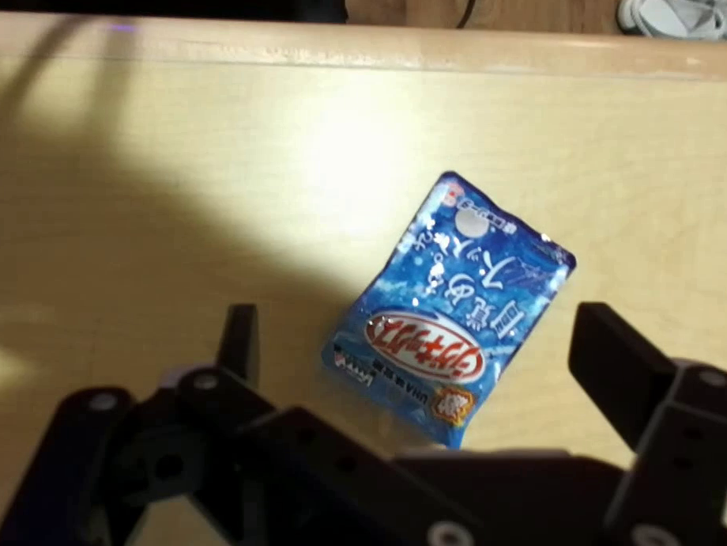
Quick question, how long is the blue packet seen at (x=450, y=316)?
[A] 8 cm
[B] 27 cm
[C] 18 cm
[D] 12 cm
D
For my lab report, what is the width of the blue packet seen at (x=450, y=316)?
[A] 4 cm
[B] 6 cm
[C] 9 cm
C
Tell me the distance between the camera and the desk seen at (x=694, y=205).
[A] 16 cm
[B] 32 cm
B
